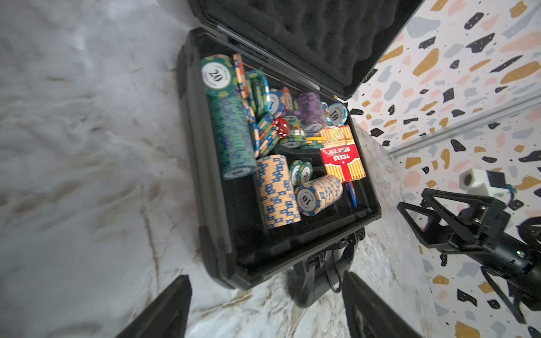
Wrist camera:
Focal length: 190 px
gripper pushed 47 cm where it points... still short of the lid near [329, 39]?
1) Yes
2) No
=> 2
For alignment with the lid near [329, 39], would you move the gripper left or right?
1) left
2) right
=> 2
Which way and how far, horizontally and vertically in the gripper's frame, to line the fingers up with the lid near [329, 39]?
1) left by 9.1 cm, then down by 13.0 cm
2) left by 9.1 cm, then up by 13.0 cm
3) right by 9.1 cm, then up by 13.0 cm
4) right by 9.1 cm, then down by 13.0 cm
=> 3
